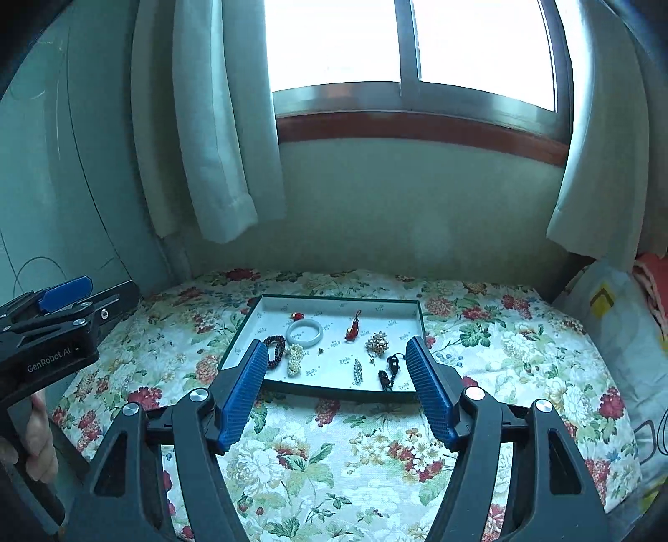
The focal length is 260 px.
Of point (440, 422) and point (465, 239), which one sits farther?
point (465, 239)

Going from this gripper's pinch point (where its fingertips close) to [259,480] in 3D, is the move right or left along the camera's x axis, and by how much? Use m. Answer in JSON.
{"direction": "left", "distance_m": 0.102}

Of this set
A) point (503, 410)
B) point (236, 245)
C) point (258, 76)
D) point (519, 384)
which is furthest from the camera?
point (236, 245)

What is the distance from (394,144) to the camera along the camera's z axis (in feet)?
1.80

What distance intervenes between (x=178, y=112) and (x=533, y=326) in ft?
2.89

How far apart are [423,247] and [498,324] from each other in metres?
0.30

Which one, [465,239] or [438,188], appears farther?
[465,239]

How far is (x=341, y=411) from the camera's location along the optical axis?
1.114 feet

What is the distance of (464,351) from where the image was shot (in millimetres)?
410

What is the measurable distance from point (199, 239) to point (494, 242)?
36.75 inches

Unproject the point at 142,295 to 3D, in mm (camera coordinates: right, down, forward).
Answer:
(-664, 56, 691)

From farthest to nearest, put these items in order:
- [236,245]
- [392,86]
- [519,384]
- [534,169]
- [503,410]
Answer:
1. [236,245]
2. [392,86]
3. [534,169]
4. [519,384]
5. [503,410]

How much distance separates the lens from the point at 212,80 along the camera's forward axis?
0.36m

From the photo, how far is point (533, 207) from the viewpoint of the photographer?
0.54 metres

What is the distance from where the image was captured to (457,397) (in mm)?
77

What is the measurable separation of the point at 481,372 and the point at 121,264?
3.190ft

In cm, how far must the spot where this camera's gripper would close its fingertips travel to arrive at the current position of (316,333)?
35.9

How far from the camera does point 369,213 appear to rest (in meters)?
0.66

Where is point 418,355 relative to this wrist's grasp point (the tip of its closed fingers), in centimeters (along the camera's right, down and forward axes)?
(3.5, -0.3, -2.3)

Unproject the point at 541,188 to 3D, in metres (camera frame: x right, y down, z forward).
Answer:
(0.568, -0.252, 0.510)

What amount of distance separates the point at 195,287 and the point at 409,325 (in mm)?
593

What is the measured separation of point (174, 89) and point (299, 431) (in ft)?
2.21

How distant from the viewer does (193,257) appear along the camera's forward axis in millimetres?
834

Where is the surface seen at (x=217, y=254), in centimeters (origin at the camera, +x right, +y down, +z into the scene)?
(-40.5, -8.4, 80.5)

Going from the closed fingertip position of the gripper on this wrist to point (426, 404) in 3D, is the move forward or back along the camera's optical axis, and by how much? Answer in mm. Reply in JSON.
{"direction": "back", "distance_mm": 40}

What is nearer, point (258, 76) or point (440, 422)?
point (440, 422)

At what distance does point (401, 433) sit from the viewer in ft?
0.98
